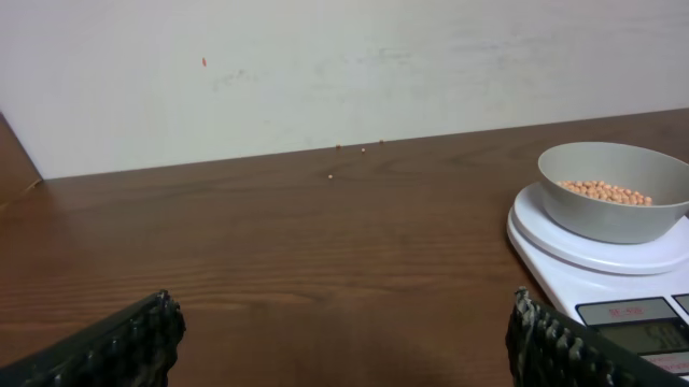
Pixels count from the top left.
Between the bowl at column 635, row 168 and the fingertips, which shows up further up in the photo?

the bowl at column 635, row 168

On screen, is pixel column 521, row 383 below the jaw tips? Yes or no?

yes

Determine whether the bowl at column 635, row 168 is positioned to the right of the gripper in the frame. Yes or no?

yes

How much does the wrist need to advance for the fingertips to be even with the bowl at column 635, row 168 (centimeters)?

23.7

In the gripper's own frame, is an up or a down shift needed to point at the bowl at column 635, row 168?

down

